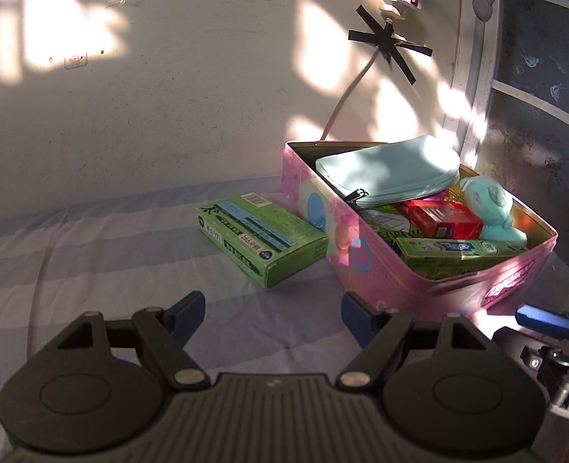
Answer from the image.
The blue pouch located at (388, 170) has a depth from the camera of 35.6 cm.
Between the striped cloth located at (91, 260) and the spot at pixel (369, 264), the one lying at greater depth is the striped cloth located at (91, 260).
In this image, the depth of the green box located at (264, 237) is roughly 25.8 cm.
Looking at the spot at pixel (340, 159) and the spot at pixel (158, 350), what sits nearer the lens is the spot at pixel (158, 350).
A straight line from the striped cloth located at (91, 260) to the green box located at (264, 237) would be 18.8 cm long.
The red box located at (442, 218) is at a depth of 28.3 cm.
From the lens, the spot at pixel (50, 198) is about 32.2 cm away.
